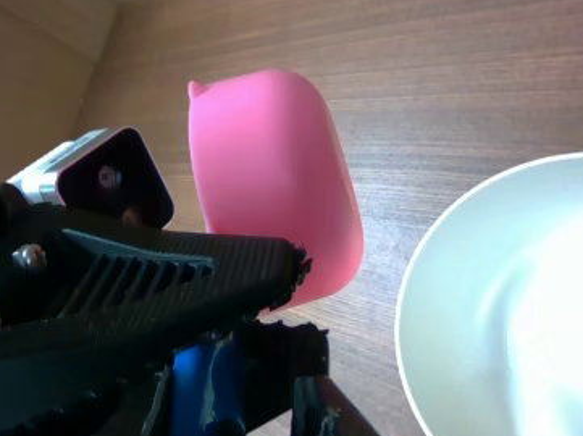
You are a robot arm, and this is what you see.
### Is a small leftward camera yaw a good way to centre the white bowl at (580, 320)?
No

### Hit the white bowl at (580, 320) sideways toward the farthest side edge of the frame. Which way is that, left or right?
Left

